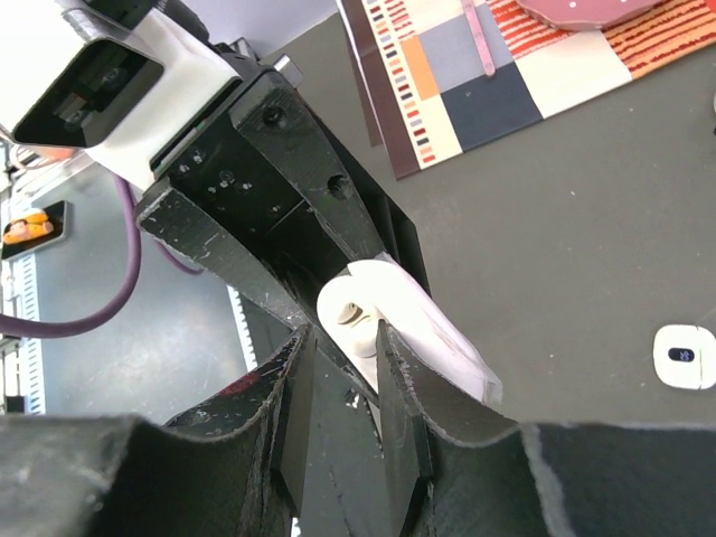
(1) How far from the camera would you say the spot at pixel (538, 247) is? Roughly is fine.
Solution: 45 cm
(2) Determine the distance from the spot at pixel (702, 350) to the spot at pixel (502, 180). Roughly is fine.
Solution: 24 cm
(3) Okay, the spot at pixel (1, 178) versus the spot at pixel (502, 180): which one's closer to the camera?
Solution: the spot at pixel (502, 180)
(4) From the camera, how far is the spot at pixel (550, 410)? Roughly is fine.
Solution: 41 cm
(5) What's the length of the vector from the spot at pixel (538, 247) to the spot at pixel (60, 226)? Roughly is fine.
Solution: 72 cm
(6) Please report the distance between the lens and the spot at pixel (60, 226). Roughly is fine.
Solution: 71 cm
